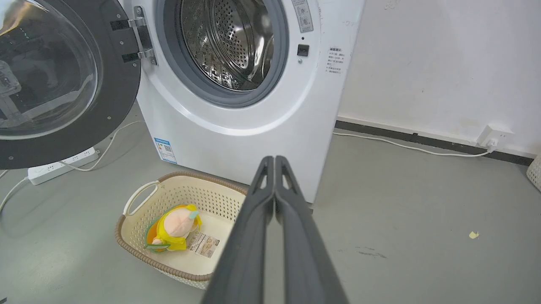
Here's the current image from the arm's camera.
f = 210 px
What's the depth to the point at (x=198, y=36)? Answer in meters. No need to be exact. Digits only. 0.64
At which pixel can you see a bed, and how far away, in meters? no bed visible
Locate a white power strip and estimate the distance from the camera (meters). (x=62, y=168), 0.79 m
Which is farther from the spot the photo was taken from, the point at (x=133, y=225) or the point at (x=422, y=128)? point at (x=422, y=128)
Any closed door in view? no
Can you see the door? yes
